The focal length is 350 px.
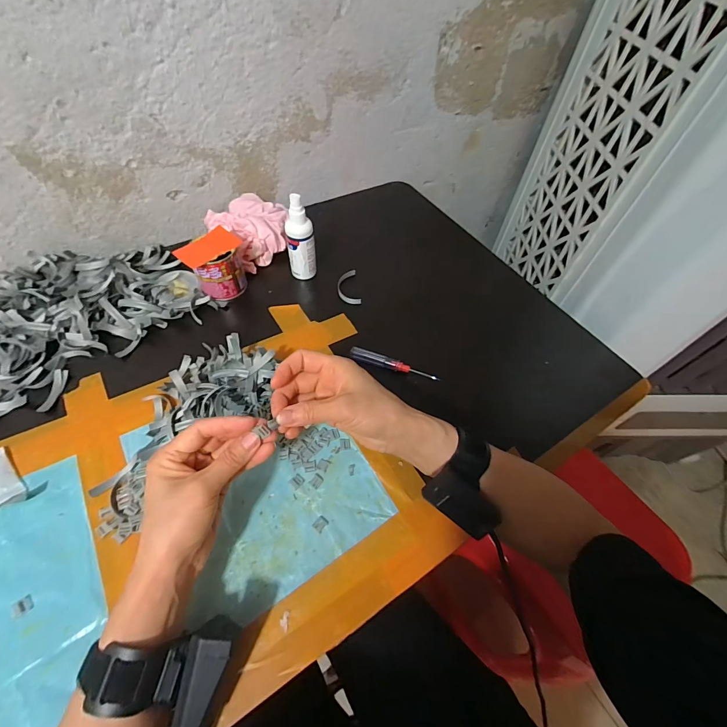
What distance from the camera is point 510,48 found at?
0.664 meters

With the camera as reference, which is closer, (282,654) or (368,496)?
(282,654)

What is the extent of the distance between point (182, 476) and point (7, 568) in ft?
0.679

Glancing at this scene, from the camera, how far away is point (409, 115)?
25.75 inches

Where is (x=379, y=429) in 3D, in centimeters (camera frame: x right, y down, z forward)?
(1.5, 5.9, 31.2)

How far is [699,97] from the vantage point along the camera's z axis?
16.39 inches

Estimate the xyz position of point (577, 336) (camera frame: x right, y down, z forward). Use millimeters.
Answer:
(337, -43, 541)

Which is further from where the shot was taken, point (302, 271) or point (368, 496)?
point (302, 271)

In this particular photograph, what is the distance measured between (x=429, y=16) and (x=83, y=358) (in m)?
0.718

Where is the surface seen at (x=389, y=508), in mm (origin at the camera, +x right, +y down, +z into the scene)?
(28, 153, 368)

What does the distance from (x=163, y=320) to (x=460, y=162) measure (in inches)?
29.28

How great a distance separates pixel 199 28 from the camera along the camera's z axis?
0.419 metres

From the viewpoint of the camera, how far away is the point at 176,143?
1.616 feet

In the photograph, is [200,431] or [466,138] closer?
[200,431]

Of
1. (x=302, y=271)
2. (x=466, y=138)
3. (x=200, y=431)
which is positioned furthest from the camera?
(x=466, y=138)

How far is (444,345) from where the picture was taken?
820 mm

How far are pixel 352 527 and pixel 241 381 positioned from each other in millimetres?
201

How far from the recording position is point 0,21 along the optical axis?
1.118 feet

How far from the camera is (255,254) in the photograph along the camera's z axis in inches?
21.29

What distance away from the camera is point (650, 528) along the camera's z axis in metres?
0.615

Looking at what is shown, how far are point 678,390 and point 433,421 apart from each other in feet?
2.353

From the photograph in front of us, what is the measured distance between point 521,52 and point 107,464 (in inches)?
38.79

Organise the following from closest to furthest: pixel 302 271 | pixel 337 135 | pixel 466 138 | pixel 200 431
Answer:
pixel 200 431 < pixel 302 271 < pixel 337 135 < pixel 466 138
